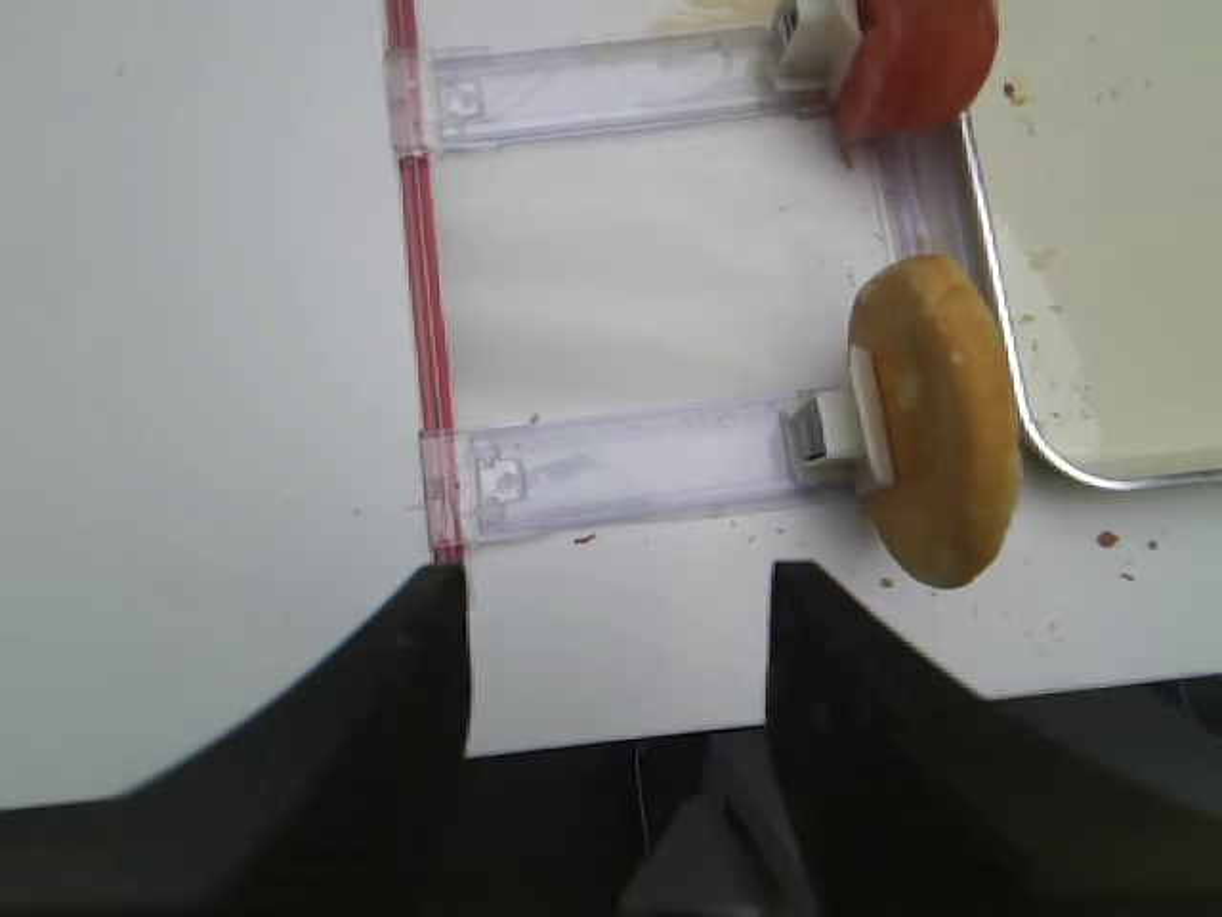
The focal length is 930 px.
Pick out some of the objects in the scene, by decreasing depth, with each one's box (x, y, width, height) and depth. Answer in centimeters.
clear plastic rail: [386, 27, 441, 130]; 33.4 cm
metal tray: [960, 0, 262, 491]; 32.7 cm
red plastic strip: [386, 0, 78, 564]; 32.6 cm
clear plastic rail: [422, 392, 397, 156]; 31.1 cm

